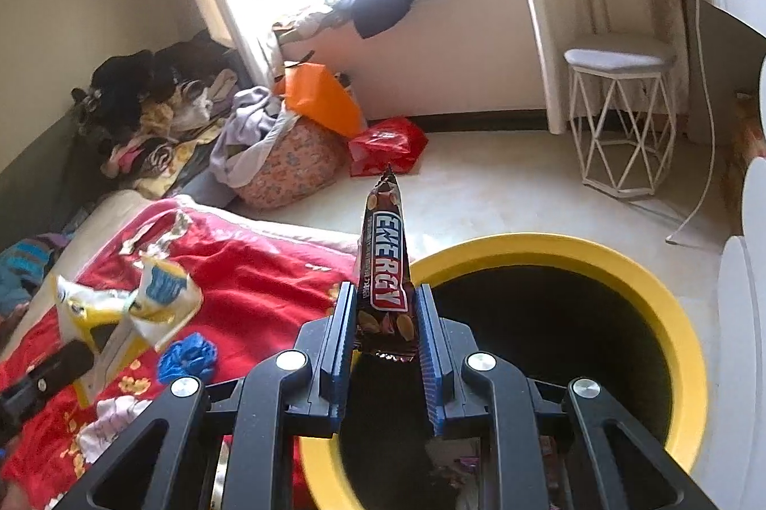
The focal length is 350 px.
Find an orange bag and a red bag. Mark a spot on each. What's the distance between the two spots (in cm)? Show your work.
Orange bag: at (320, 97), depth ≈ 149.6 cm
Red bag: at (388, 146), depth ≈ 150.3 cm
Difference in the image plane ≈ 38.0 cm
Depth difference = 150.3 − 149.6 = 0.7 cm
Distance = √(difference in the image plane² + depth difference²) = √(38.0² + 0.7²) = 38.0 cm
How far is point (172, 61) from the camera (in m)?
1.554
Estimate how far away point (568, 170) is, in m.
1.112
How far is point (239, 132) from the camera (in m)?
1.464
